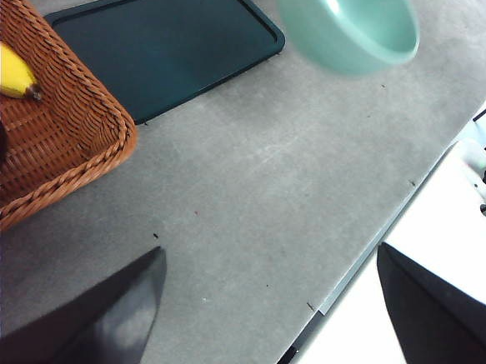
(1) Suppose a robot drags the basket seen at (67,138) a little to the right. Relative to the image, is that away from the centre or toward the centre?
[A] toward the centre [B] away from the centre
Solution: [A] toward the centre
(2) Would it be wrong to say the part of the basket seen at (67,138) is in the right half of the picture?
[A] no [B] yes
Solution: [B] yes
